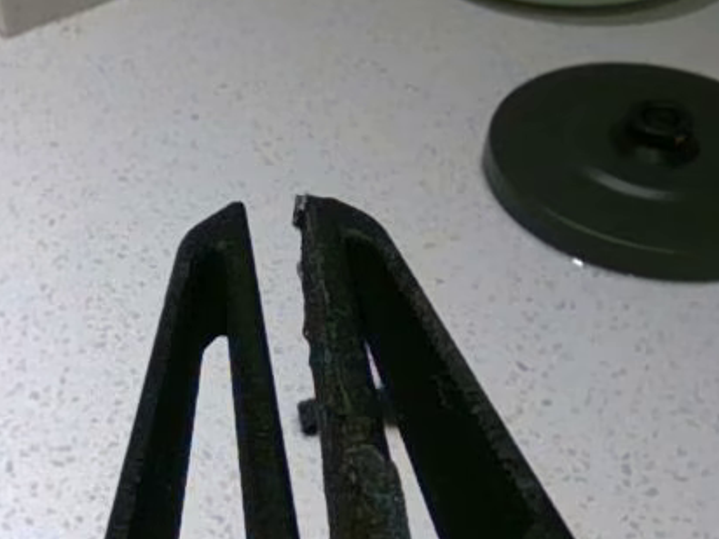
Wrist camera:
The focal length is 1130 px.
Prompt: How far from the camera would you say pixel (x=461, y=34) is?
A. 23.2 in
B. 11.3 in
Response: A

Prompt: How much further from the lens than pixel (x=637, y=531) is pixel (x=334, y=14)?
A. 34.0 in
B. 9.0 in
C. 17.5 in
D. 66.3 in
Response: B

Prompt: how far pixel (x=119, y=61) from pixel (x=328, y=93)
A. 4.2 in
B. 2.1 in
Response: A

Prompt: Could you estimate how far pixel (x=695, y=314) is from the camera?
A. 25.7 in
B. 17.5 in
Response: B

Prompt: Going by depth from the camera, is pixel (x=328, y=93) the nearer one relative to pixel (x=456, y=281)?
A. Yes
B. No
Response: B

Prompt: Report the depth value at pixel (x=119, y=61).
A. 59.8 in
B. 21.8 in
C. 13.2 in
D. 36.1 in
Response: B

